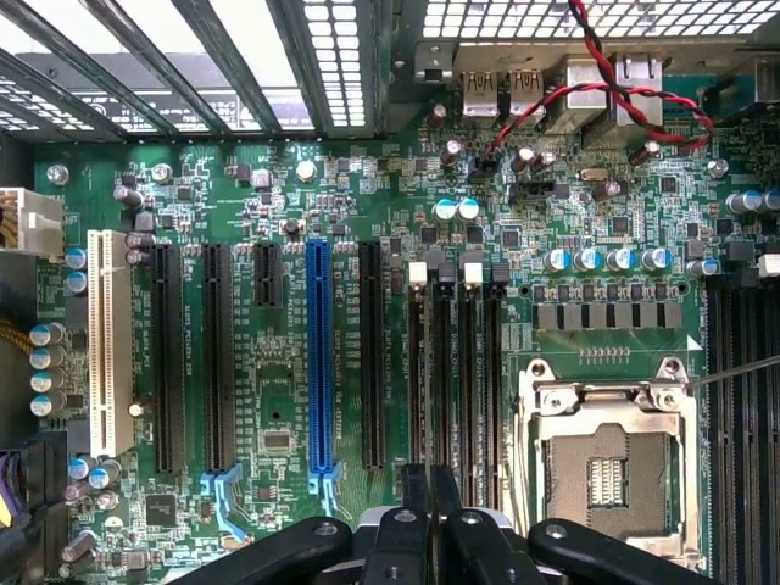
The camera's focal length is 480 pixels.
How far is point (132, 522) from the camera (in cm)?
19.3
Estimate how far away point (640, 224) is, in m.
0.197
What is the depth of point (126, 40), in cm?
12.1
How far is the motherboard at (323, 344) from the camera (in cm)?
19.3
